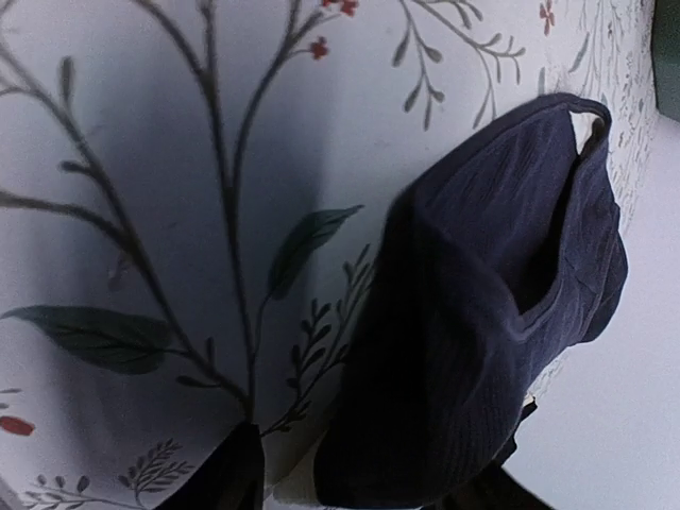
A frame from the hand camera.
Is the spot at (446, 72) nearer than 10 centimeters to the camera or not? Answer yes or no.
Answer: Yes.
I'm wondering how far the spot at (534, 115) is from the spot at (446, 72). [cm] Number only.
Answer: 5.4
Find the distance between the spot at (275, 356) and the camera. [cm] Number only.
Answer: 8.7
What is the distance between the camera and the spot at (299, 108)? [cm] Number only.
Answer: 6.3
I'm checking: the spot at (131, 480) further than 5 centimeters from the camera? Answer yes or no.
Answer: Yes.
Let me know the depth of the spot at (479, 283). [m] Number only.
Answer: 0.072
